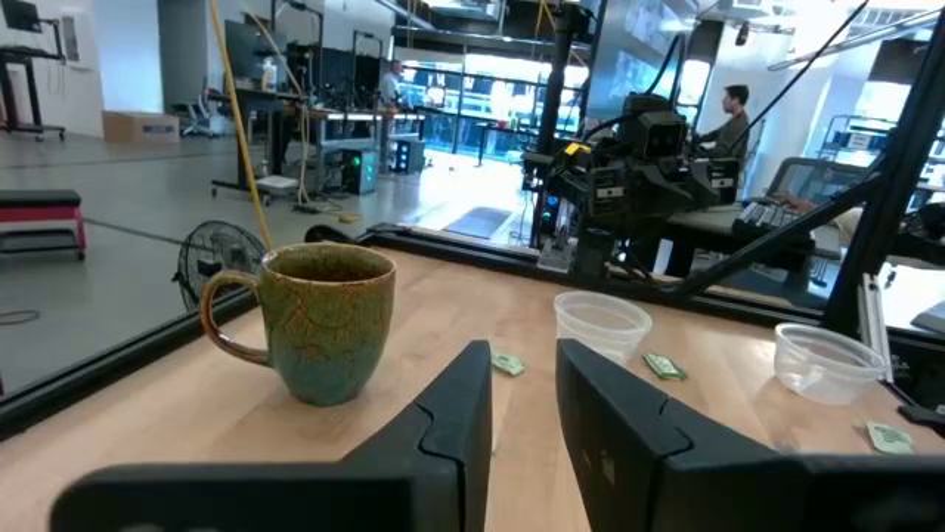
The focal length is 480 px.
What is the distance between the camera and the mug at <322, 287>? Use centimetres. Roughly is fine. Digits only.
34

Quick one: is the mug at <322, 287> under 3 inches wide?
No

